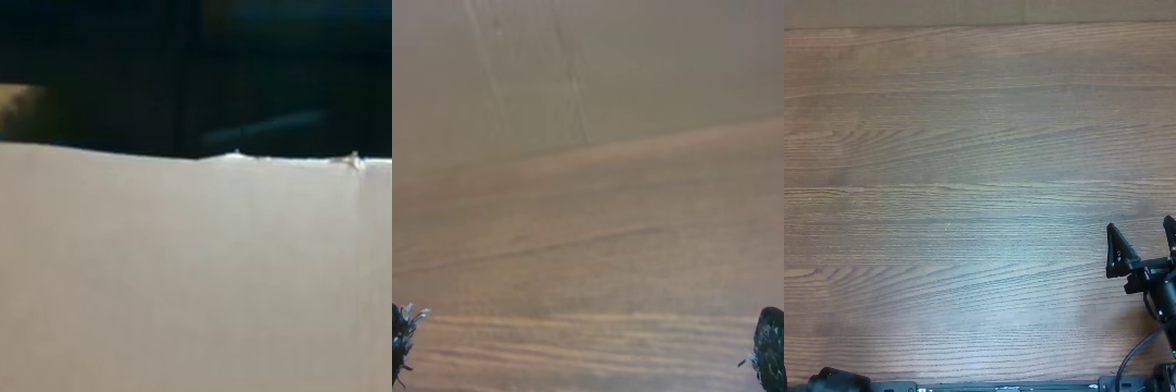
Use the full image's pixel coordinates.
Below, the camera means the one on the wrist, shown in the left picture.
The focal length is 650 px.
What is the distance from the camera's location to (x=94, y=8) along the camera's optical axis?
2.721 metres

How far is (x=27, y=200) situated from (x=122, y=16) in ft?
6.693

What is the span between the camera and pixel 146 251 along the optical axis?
0.803 metres

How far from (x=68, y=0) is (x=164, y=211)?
84.27 inches

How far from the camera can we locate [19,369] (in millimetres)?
779

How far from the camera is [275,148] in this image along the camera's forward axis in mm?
2618

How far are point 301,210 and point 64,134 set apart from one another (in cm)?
195.4

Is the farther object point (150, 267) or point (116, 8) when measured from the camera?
point (116, 8)

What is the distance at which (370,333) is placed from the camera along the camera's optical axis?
0.782 m

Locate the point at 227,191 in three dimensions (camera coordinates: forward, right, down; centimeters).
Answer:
(81.6, 4.1, -0.4)

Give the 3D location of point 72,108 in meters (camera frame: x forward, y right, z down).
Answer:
(2.649, -0.497, -0.352)

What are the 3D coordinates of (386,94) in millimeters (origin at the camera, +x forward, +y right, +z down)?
(2650, 783, -414)

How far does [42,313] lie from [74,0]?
2.178m

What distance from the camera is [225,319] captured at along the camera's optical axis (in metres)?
0.787

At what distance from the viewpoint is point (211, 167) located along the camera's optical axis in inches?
32.34

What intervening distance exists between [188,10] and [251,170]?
203.7cm

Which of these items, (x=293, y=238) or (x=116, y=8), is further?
(x=116, y=8)

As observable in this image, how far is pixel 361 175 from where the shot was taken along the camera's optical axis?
818 mm

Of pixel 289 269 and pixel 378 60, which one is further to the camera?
pixel 378 60

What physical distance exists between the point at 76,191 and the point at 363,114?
6.649ft

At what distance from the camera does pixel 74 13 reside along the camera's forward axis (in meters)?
2.718
